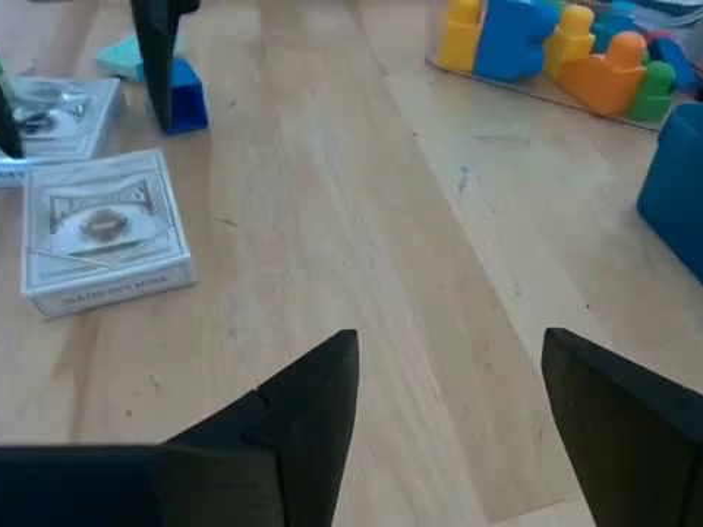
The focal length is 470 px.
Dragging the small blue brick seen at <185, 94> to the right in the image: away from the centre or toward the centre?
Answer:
toward the centre
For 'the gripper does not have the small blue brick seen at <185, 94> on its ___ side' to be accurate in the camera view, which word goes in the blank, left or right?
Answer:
right
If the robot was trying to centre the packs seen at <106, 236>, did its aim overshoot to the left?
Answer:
no
